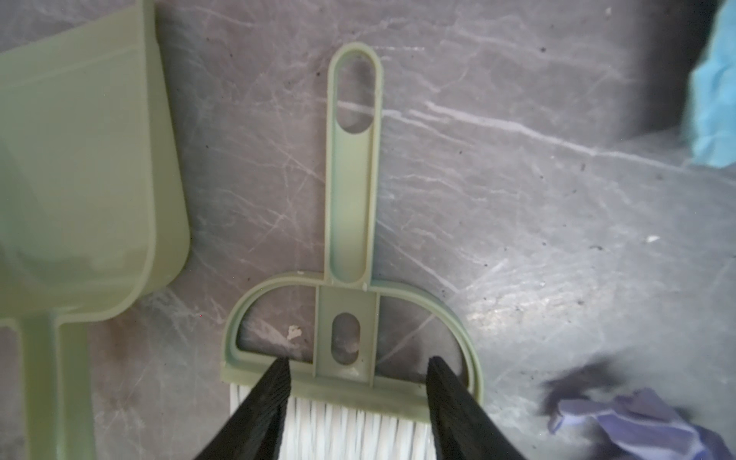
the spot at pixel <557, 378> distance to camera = 0.098 metres
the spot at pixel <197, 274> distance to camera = 0.118 metres
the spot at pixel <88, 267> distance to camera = 0.128 metres
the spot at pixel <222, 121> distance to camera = 0.106 metres
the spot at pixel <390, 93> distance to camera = 0.094 metres
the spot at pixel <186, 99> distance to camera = 0.108 metres
